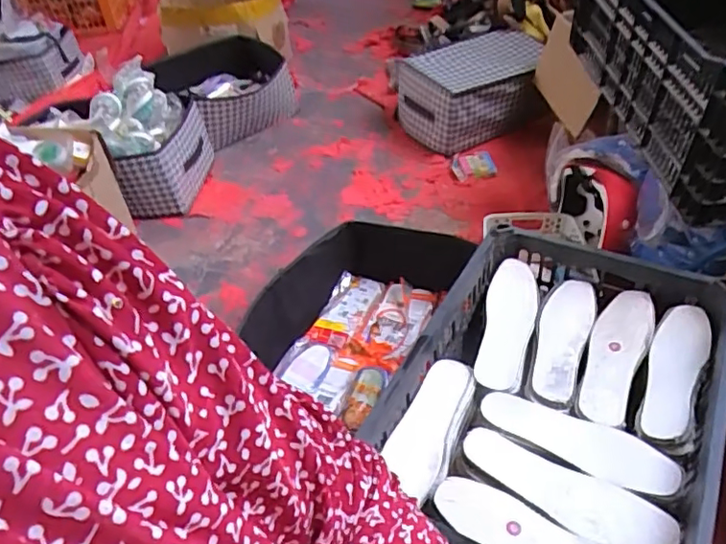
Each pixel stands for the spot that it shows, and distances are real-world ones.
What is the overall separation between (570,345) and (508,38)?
123.2 centimetres

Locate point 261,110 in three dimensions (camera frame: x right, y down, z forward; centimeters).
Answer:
(-33.0, -52.8, 194.6)

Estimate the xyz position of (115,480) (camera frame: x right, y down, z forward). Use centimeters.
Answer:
(-7.2, 6.1, 17.5)

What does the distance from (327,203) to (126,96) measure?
607 millimetres

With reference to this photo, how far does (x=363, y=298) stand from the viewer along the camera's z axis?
1.14 metres

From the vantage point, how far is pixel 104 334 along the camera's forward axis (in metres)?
0.19

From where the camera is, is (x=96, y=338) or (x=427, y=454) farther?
(x=427, y=454)

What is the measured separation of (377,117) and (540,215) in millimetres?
889

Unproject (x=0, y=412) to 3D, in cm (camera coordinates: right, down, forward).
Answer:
(-9.6, 3.7, 16.0)

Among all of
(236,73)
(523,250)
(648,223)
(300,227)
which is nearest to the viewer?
(523,250)

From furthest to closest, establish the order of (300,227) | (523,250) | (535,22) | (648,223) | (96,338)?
(535,22)
(300,227)
(648,223)
(523,250)
(96,338)

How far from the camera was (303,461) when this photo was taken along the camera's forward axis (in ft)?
0.86

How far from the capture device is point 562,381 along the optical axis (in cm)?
75.3

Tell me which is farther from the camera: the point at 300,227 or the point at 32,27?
the point at 32,27

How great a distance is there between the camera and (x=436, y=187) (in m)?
1.56

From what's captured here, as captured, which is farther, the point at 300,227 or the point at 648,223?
the point at 300,227

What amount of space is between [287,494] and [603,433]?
1.808ft

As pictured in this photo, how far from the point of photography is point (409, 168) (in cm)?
168.8

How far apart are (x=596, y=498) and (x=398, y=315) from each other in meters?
0.53

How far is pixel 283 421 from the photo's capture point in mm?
259

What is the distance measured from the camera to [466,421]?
0.72m

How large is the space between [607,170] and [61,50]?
211.3cm

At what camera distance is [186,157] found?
174.0cm
